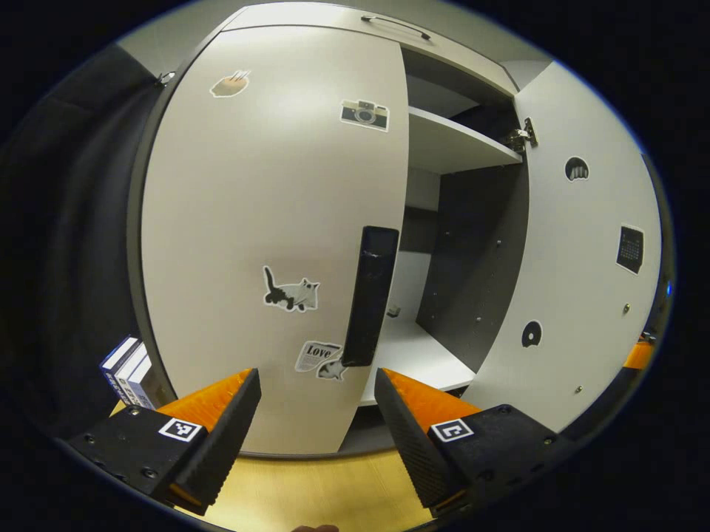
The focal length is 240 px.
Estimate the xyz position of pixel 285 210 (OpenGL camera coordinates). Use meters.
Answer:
(-0.056, 0.052, -0.184)

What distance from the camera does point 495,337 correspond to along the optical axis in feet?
1.137

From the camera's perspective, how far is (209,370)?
19.9 cm

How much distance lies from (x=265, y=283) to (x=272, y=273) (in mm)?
12

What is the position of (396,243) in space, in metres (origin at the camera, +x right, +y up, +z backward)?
(0.032, 0.020, -0.180)

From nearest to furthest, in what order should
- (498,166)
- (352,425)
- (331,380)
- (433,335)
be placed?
(331,380) < (498,166) < (352,425) < (433,335)

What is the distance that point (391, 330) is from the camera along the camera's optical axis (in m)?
0.536

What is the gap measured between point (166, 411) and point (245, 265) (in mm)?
147

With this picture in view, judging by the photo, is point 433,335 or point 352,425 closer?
point 352,425

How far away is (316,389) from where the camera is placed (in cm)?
24.4

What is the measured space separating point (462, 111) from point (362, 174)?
0.437 meters

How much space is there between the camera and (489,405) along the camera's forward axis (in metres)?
0.292

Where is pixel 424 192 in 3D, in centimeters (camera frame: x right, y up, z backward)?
(16.4, 19.1, -50.8)

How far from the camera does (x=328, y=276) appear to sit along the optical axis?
0.684ft

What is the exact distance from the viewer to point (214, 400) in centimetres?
8.5

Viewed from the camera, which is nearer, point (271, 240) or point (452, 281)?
point (271, 240)

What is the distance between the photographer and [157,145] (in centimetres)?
12.9

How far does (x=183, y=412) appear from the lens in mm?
65

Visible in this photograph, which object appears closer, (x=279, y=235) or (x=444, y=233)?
(x=279, y=235)

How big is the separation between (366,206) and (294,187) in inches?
2.54

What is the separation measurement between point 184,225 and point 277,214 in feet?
0.273

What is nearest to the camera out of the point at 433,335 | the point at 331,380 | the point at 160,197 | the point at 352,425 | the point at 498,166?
the point at 160,197

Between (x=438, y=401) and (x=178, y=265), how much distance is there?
224 mm
